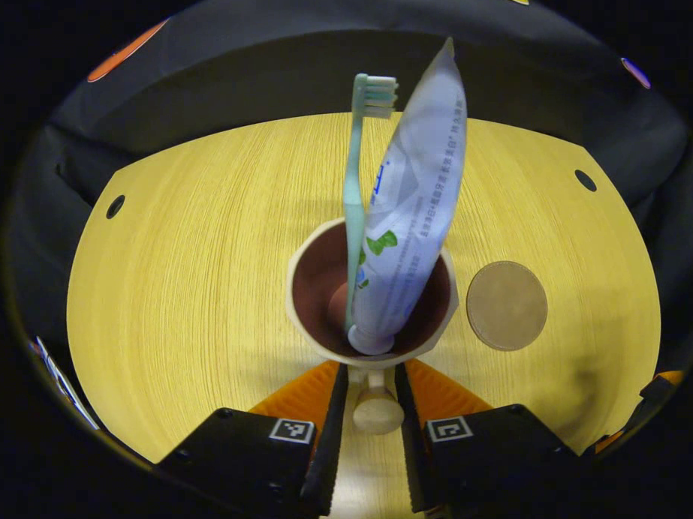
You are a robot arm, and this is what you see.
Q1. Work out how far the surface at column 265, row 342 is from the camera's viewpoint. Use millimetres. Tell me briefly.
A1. Measured from the camera, the surface at column 265, row 342 is 199 millimetres away.

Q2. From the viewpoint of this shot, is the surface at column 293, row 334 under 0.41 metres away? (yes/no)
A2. yes

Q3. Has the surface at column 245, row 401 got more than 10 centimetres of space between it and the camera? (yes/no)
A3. yes

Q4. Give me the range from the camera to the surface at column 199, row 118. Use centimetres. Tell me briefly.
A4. Looking through the camera, the surface at column 199, row 118 is about 32 centimetres away.

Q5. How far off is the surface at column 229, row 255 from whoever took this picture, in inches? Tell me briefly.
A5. Measured from the camera, the surface at column 229, row 255 is 9 inches away.

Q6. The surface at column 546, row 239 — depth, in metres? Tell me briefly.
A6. In this image, the depth of the surface at column 546, row 239 is roughly 0.22 metres.

